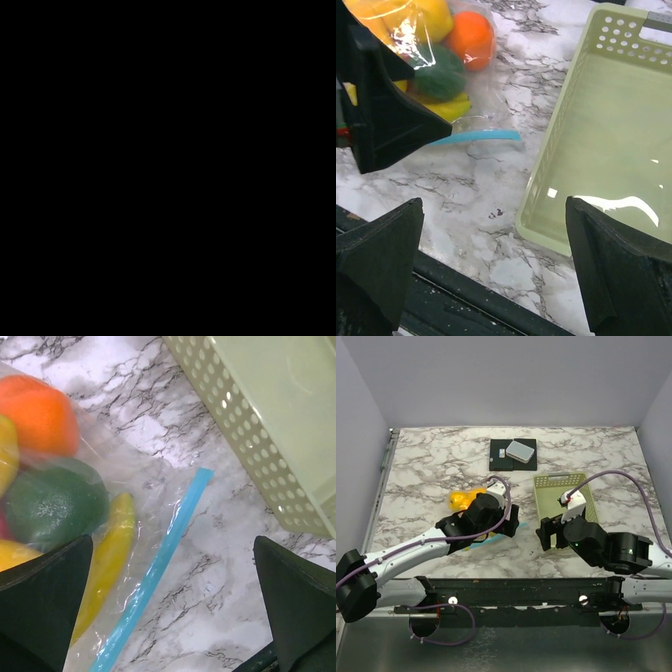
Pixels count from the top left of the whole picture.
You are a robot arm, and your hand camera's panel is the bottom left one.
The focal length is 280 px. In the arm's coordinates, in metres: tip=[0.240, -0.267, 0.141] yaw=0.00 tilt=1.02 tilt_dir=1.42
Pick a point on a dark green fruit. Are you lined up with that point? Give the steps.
Dark green fruit: at (43, 493)
Going straight down, the gripper lands at: (149, 542)
Offset right in the image ≈ -0.074 m
Offset up in the image ≈ 0.030 m
Image right, in the arm's axes = (cos(yaw), sin(yaw)) = (cos(0.00), sin(0.00)) = (1.000, 0.000)
Image up, in the arm's axes = (-sin(yaw), cos(yaw)) = (0.000, 1.000)
Move = offset right × image right + offset up × image up = -0.074 × (1.000, 0.000) + 0.030 × (0.000, 1.000) = (-0.074, 0.030) m
Goal = tip + move = (0.240, -0.267) + (-0.074, 0.030) = (0.166, -0.237) m
Length of the move = √((-0.074)² + 0.030²) = 0.080 m
Lined up (within 0.02 m)? 0.080 ≥ 0.02, so no
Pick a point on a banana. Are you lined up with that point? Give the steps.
Banana: at (109, 553)
Going straight down, the gripper lands at: (149, 542)
Offset right in the image ≈ -0.035 m
Offset up in the image ≈ -0.008 m
Image right, in the arm's axes = (cos(yaw), sin(yaw)) = (cos(0.00), sin(0.00)) = (1.000, 0.000)
Image up, in the arm's axes = (-sin(yaw), cos(yaw)) = (0.000, 1.000)
Move = offset right × image right + offset up × image up = -0.035 × (1.000, 0.000) + (-0.008) × (0.000, 1.000) = (-0.035, -0.008) m
Goal = tip + move = (0.240, -0.267) + (-0.035, -0.008) = (0.205, -0.275) m
Length of the move = √((-0.035)² + (-0.008)²) = 0.036 m
Lined up (within 0.02 m)? 0.036 ≥ 0.02, so no
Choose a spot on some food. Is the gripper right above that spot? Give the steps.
Food: at (56, 511)
Going straight down, the gripper lands at: (149, 542)
Offset right in the image ≈ -0.066 m
Offset up in the image ≈ 0.019 m
Image right, in the arm's axes = (cos(yaw), sin(yaw)) = (cos(0.00), sin(0.00)) = (1.000, 0.000)
Image up, in the arm's axes = (-sin(yaw), cos(yaw)) = (0.000, 1.000)
Move = offset right × image right + offset up × image up = -0.066 × (1.000, 0.000) + 0.019 × (0.000, 1.000) = (-0.066, 0.019) m
Goal = tip + move = (0.240, -0.267) + (-0.066, 0.019) = (0.174, -0.248) m
Length of the move = √((-0.066)² + 0.019²) = 0.069 m
Lined up (within 0.02 m)? 0.069 ≥ 0.02, so no
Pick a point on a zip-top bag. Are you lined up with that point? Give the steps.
Zip-top bag: at (137, 469)
Going straight down, the gripper lands at: (149, 542)
Offset right in the image ≈ -0.013 m
Offset up in the image ≈ 0.073 m
Image right, in the arm's axes = (cos(yaw), sin(yaw)) = (cos(0.00), sin(0.00)) = (1.000, 0.000)
Image up, in the arm's axes = (-sin(yaw), cos(yaw)) = (0.000, 1.000)
Move = offset right × image right + offset up × image up = -0.013 × (1.000, 0.000) + 0.073 × (0.000, 1.000) = (-0.013, 0.073) m
Goal = tip + move = (0.240, -0.267) + (-0.013, 0.073) = (0.227, -0.194) m
Length of the move = √((-0.013)² + 0.073²) = 0.074 m
Lined up (within 0.02 m)? 0.074 ≥ 0.02, so no
